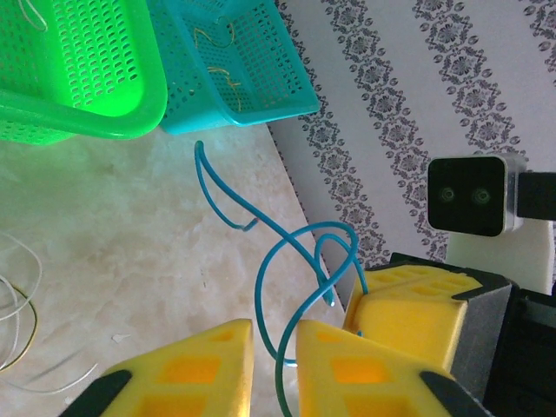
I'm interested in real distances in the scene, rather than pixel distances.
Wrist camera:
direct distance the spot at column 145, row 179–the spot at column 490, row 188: 0.305 metres.
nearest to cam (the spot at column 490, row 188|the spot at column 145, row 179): The spot at column 490, row 188.
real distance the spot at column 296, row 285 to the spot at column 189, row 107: 0.317 metres.
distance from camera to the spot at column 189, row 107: 0.355 metres.
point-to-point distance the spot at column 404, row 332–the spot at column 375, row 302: 0.014 metres.
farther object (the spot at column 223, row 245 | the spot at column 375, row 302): The spot at column 223, row 245.
